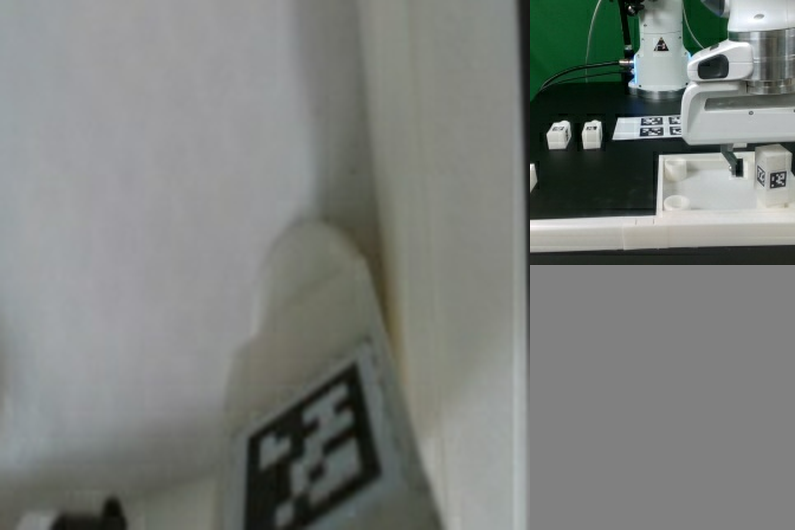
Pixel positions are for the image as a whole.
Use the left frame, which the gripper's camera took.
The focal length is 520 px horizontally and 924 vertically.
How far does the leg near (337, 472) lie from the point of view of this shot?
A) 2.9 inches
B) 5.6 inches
A
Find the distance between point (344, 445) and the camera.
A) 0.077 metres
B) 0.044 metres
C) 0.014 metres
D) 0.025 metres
A
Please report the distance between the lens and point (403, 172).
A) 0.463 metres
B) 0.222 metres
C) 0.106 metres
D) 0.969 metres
C
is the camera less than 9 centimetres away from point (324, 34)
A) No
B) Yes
A
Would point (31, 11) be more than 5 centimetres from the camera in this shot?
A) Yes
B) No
A
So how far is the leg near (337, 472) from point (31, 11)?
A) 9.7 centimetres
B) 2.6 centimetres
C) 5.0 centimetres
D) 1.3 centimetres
A
